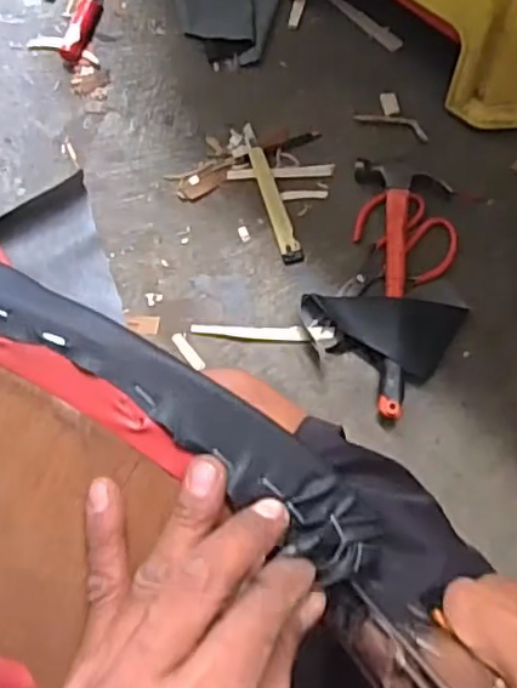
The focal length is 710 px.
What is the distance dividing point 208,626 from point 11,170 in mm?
634

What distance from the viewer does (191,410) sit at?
0.299 metres

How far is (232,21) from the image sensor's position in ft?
2.535

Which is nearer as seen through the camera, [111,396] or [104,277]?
[111,396]

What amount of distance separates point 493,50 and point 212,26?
309 mm

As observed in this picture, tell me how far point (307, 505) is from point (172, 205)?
0.492 meters

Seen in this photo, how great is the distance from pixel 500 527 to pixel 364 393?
0.549 ft

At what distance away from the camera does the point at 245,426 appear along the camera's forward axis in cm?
30.3

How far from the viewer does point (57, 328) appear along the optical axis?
296mm

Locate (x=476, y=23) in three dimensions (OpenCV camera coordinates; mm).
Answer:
(200, -294, 631)

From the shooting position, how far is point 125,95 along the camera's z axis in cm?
77.0

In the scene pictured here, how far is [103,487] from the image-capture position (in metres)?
0.288

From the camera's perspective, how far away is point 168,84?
2.539 ft

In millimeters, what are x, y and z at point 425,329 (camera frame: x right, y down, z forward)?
(163, -16, 705)

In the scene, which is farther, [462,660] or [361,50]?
[361,50]

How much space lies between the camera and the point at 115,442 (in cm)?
29.7

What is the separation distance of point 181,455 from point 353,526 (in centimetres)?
8.5

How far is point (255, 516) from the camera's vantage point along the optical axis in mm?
293

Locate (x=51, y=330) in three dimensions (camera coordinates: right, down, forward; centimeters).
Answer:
(-8.8, -0.6, 29.6)

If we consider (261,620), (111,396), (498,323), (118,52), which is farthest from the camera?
(118,52)

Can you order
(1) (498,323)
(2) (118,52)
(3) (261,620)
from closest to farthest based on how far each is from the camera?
(3) (261,620) → (1) (498,323) → (2) (118,52)

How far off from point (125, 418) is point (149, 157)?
1.706 feet

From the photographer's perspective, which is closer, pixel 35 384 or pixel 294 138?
pixel 35 384
